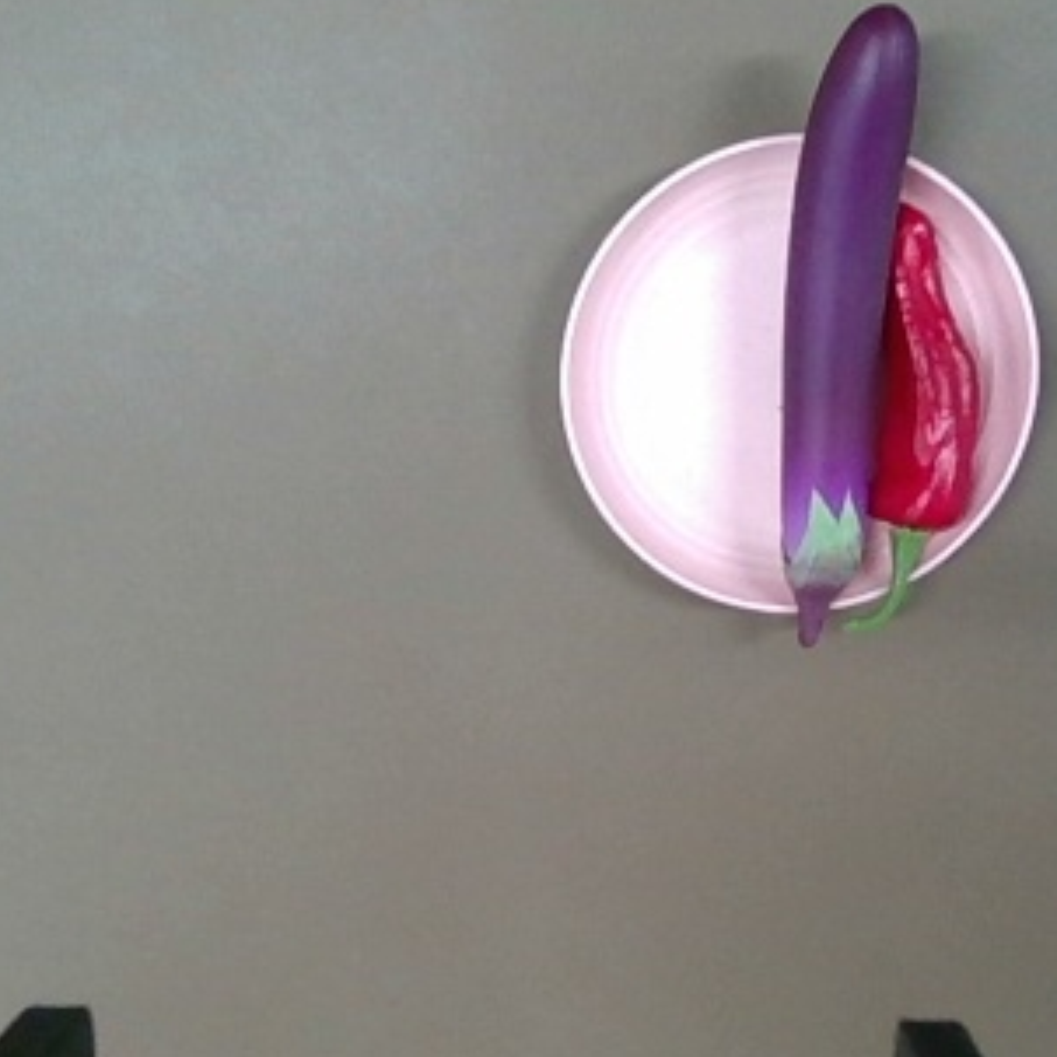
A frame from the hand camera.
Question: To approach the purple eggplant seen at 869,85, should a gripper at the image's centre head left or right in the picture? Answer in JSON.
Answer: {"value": "right"}

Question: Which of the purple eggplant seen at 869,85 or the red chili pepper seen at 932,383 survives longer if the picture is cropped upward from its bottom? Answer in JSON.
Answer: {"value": "the purple eggplant"}

